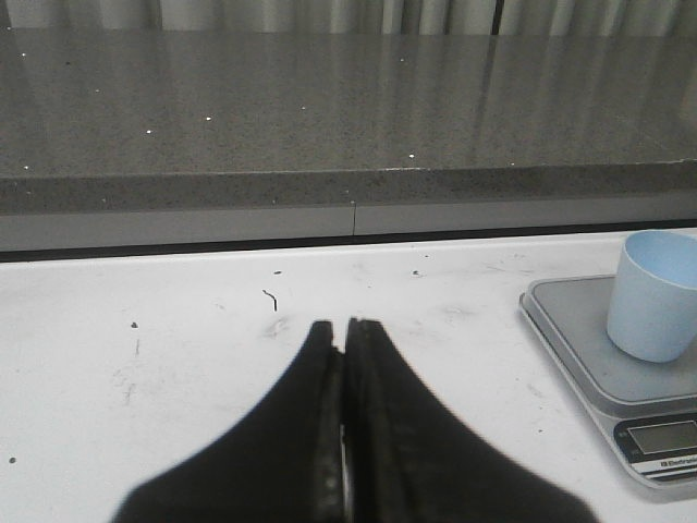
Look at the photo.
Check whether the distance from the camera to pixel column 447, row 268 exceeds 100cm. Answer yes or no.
no

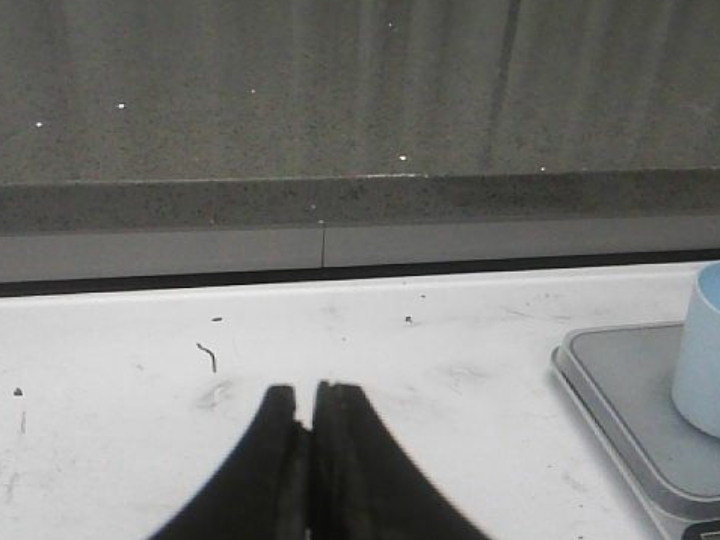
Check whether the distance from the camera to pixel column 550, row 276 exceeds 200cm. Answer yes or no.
no

